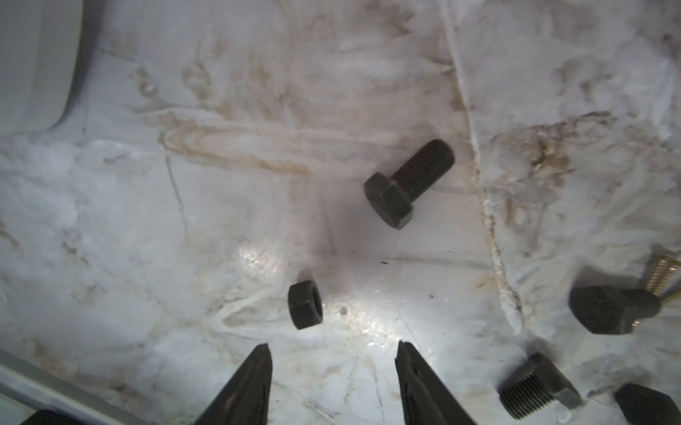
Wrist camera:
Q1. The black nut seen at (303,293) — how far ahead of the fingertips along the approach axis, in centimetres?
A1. About 3.0cm along the axis.

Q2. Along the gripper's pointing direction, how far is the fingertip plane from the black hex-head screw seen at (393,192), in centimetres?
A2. Still 3.5cm.

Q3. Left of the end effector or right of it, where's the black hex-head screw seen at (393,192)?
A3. The answer is right.

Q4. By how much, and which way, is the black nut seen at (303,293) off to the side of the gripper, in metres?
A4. 0.015m left or so.

